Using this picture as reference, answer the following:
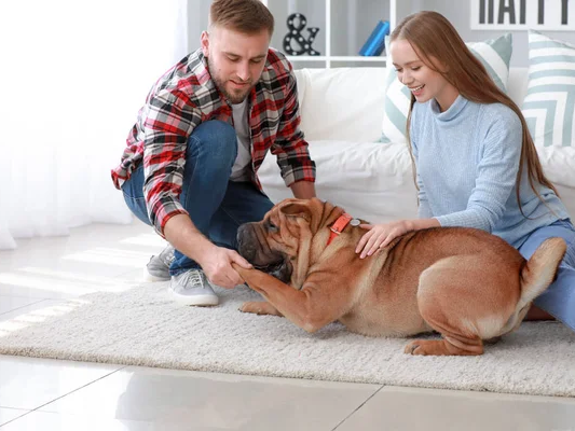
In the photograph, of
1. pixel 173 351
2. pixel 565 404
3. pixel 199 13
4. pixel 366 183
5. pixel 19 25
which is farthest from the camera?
pixel 199 13

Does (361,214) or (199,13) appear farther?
(199,13)

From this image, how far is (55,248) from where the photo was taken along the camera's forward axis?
363cm

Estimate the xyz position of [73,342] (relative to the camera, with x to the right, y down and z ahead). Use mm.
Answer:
(-516, 306, 2118)

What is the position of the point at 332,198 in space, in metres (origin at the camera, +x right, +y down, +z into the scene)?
(0.15, -0.06, 2.95)

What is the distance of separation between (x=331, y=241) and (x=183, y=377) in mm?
501

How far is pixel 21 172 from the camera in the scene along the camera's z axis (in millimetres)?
3818

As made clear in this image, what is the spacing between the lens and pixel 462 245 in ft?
6.61

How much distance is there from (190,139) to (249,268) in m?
0.58

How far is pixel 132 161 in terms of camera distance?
2612mm

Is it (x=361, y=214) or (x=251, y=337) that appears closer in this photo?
(x=251, y=337)

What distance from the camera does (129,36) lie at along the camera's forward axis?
14.9 ft

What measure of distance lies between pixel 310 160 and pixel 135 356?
1009mm

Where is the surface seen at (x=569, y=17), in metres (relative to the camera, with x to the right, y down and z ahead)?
(1.57, -1.10, 4.89)

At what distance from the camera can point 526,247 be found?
226 cm

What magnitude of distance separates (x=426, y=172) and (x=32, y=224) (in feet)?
6.96

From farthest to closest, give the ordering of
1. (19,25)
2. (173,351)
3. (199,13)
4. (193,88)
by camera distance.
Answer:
1. (199,13)
2. (19,25)
3. (193,88)
4. (173,351)

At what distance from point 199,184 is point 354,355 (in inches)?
30.8

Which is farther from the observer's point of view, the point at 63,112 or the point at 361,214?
the point at 63,112

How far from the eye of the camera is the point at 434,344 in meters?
1.99

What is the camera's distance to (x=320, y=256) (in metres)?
2.14

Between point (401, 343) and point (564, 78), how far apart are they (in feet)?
4.98

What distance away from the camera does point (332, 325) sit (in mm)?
2266
